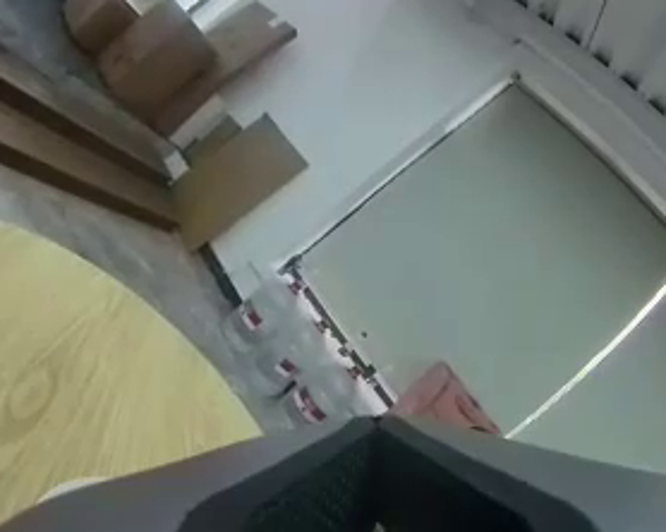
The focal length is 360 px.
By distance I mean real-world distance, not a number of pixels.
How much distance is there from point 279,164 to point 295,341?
1136 mm

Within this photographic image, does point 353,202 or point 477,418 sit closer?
point 477,418

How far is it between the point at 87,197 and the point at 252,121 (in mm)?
1226

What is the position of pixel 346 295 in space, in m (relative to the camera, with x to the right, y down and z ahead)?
(0.078, 0.183, 2.196)

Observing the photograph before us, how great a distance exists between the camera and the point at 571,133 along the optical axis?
1931mm

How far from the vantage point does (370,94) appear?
7.243 feet

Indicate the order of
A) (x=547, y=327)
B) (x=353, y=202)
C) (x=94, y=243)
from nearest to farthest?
1. (x=94, y=243)
2. (x=547, y=327)
3. (x=353, y=202)

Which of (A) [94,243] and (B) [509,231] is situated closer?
(A) [94,243]

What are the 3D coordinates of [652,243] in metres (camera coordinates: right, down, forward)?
(1.912, -0.115, 1.694)

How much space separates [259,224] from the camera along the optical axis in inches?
89.64

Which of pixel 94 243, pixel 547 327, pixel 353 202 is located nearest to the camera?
pixel 94 243

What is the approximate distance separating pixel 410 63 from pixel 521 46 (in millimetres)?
756

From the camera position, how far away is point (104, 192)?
1719mm

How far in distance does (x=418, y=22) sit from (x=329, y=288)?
1957mm

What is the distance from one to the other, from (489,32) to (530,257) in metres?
1.557

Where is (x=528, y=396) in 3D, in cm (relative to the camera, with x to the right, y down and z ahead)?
(107.8, 75.2, 180.7)

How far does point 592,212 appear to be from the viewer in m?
1.833

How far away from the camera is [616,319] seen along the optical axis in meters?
1.716

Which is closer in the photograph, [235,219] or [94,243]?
[94,243]

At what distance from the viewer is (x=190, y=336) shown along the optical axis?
66.05 inches

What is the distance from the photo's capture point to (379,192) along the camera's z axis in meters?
2.256

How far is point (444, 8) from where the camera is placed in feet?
7.071

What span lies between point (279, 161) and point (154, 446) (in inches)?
84.80
